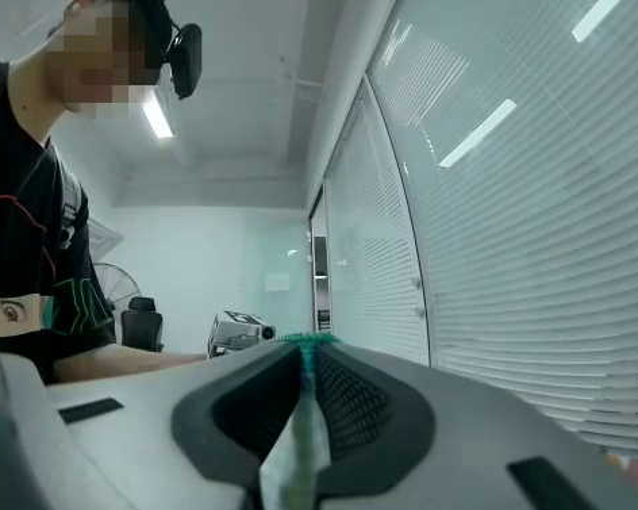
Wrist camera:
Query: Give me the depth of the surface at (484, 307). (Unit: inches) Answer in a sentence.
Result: The distance from the camera to the surface at (484, 307) is 16.4 inches.
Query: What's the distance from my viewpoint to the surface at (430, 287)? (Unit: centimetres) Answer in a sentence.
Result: The z-distance from the camera to the surface at (430, 287) is 60.7 centimetres.
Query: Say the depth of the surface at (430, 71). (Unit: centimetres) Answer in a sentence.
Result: The camera sees the surface at (430, 71) at a depth of 49.8 centimetres.
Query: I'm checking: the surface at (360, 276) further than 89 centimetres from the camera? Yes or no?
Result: Yes.
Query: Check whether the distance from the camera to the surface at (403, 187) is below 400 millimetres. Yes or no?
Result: No.
